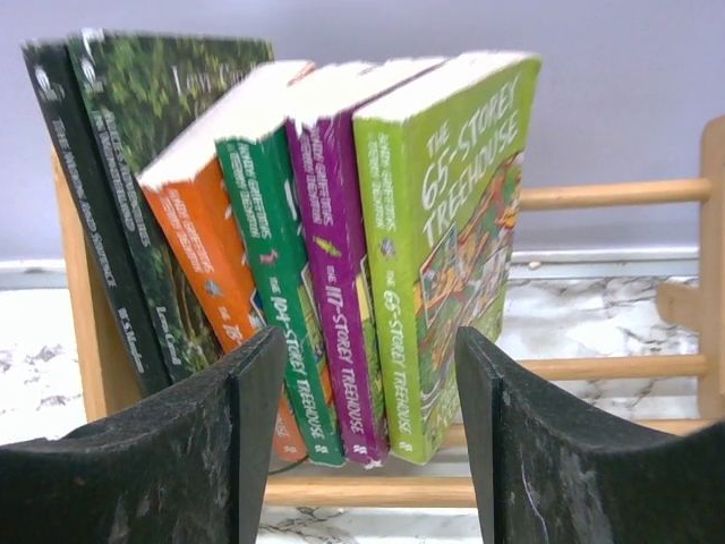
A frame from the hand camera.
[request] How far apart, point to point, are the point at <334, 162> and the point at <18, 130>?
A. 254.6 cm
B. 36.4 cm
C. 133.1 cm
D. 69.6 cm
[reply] B. 36.4 cm
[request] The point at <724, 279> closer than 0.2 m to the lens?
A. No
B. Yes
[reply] A. No
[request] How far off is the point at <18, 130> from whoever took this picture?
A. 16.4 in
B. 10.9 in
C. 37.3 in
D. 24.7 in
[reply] A. 16.4 in
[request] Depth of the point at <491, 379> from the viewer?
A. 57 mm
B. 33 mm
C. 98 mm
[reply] C. 98 mm
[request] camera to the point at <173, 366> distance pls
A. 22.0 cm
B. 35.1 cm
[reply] A. 22.0 cm
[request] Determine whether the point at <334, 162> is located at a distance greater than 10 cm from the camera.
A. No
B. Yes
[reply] B. Yes
